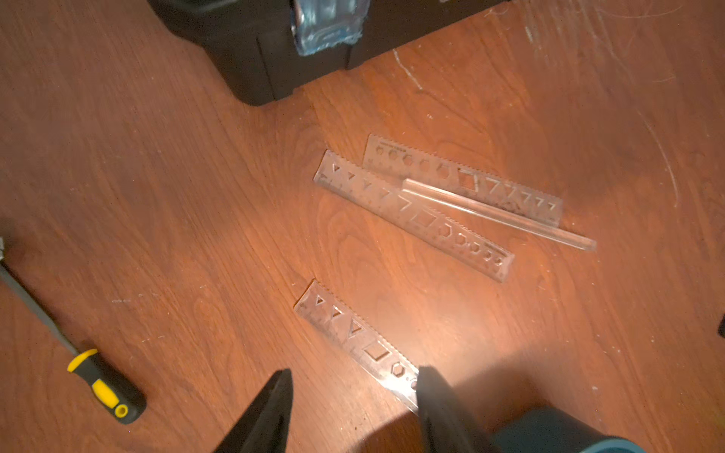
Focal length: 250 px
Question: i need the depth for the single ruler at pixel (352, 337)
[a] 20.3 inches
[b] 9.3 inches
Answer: [b]

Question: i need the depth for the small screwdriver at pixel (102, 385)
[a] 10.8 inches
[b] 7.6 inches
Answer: [b]

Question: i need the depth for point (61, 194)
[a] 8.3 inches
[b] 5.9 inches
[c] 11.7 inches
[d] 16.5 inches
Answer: [a]

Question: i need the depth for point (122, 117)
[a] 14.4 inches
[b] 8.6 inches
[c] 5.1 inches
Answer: [b]

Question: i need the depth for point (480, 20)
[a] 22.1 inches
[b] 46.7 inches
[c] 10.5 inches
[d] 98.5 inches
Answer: [c]

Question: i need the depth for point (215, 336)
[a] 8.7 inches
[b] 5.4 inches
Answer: [a]

